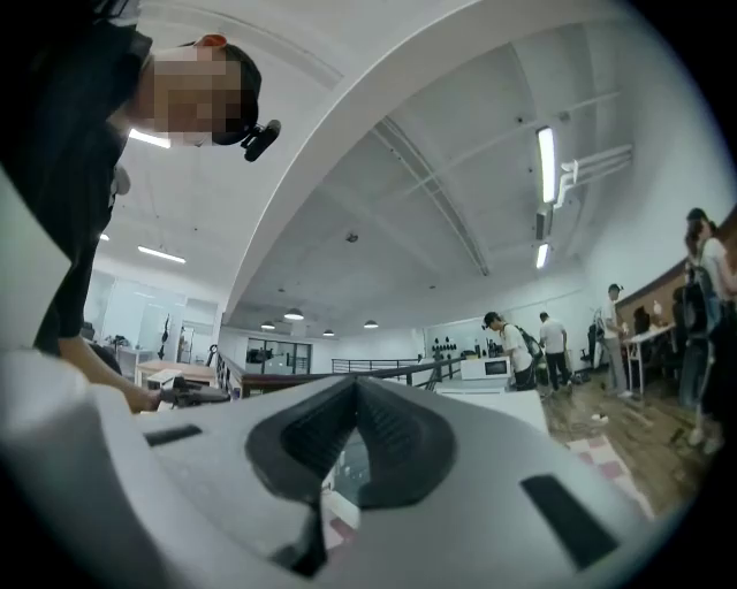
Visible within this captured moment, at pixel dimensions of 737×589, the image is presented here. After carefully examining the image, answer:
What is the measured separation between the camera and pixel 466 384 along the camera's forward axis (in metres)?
1.723

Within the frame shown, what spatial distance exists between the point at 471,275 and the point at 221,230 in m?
7.148

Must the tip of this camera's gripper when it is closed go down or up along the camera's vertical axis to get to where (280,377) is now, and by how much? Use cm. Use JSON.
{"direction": "down", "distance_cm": 42.0}

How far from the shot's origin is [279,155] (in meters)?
1.956

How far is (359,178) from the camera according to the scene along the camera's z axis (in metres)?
2.328

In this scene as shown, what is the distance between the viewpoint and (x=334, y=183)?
2.390 metres

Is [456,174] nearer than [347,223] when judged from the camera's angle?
Yes

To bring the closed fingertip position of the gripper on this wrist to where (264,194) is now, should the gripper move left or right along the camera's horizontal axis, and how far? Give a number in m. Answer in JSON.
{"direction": "left", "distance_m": 1.672}

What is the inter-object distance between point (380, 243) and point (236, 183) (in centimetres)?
303.9

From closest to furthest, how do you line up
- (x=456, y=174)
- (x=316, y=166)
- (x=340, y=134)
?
(x=340, y=134)
(x=316, y=166)
(x=456, y=174)

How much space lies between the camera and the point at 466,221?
2.943 m

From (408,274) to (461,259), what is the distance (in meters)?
1.584

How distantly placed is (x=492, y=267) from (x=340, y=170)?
4945 mm

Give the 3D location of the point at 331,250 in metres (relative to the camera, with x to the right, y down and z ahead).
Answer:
(-0.716, -1.034, 4.025)

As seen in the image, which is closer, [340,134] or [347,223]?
[340,134]

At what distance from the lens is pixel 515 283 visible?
4.231 m

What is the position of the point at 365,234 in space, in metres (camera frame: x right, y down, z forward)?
(0.090, -1.247, 3.519)

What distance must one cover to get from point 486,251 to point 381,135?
12.248 feet

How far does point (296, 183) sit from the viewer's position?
98.7 cm

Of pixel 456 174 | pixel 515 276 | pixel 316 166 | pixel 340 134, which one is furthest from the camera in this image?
pixel 515 276

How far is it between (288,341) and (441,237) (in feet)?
19.281

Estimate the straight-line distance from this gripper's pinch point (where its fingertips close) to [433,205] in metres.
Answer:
3.327

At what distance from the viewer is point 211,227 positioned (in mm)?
3080

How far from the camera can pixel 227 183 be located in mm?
2220

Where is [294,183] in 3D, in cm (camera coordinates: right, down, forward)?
(-43.8, -72.2, 98.7)

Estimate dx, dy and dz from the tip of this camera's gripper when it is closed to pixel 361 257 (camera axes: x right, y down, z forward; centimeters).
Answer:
(-0.1, -97.6, 420.8)

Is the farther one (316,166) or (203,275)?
(203,275)
